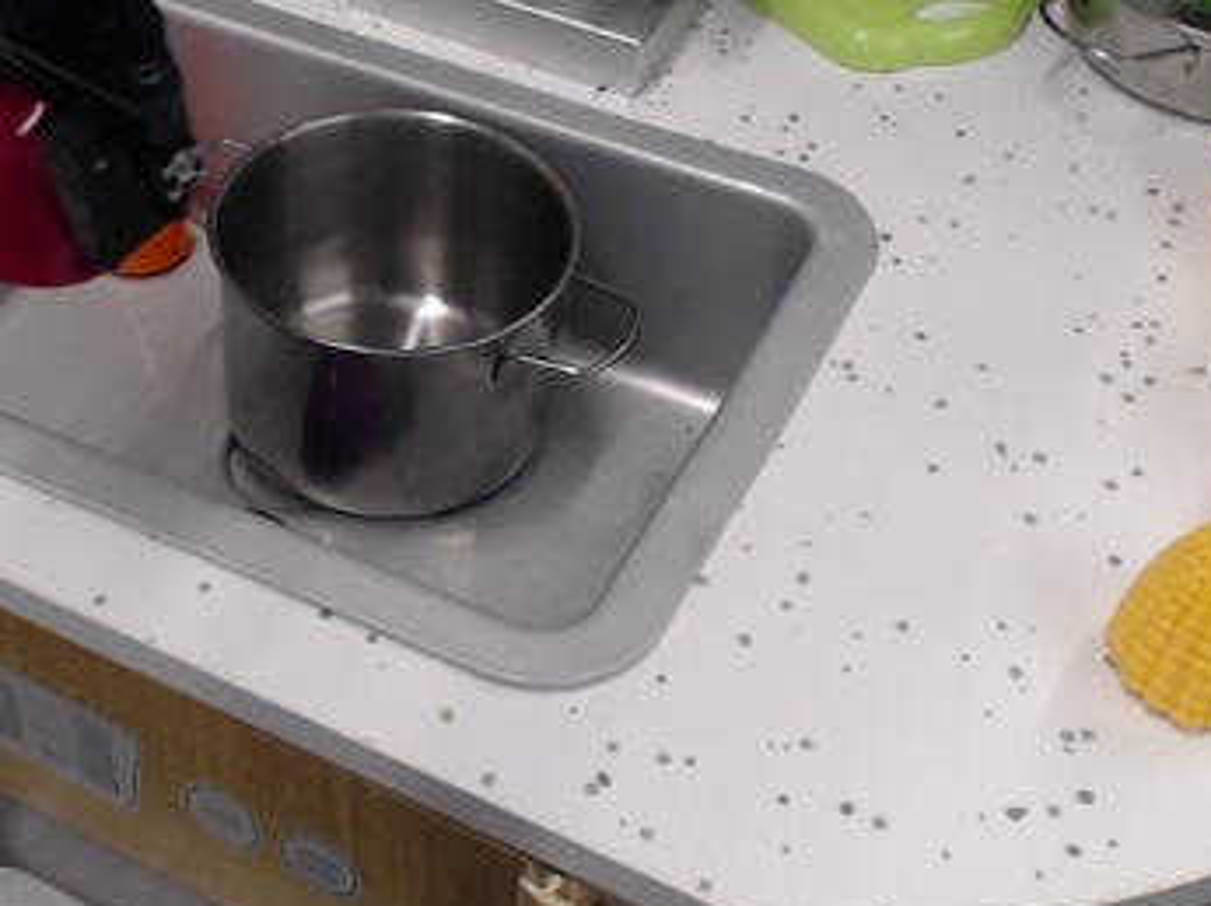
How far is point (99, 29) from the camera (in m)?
0.429
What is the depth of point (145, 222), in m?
0.479
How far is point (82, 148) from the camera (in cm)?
43.3
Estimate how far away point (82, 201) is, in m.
0.453
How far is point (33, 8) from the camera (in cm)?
43.1
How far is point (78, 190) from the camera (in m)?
0.449
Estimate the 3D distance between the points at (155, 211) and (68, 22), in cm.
6.1
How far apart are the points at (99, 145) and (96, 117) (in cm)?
0.6
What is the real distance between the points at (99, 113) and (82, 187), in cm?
1.8
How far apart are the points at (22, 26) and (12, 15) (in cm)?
0.5
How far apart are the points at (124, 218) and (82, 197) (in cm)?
2.3
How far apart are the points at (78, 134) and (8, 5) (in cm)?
2.9
